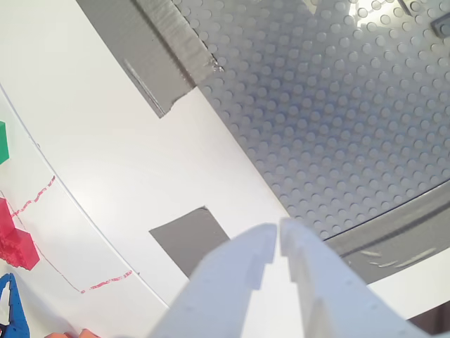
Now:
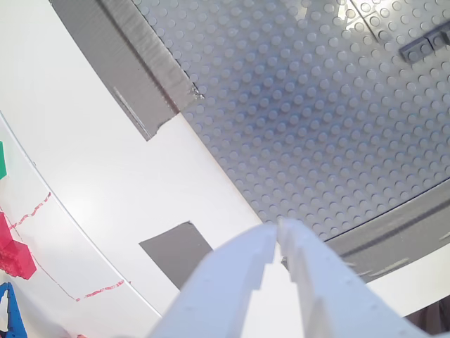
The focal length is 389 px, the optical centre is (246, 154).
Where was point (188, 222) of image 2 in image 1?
[203, 207]
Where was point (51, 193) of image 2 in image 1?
[56, 177]
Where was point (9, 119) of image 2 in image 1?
[13, 99]
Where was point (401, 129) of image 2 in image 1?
[433, 107]
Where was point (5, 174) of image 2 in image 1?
[7, 157]
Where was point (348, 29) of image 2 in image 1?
[378, 1]
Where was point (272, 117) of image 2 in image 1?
[297, 92]
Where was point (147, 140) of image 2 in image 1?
[160, 117]
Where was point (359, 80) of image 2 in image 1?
[390, 54]
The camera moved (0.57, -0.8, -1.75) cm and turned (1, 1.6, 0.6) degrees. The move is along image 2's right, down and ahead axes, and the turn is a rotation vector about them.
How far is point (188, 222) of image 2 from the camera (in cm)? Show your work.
In image 1: (203, 207)
Lens distortion: small
Corrected for the turn = (203, 207) rotated by (-1, -1.6, -0.6) degrees = (192, 215)
Parallax in y = 215 - 222 = -7 px, too small to triangulate
Depth ≈ 24.8 cm
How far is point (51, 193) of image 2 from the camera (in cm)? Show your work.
In image 1: (56, 177)
Lens distortion: too large to triangulate
Depth ≈ 26.5 cm
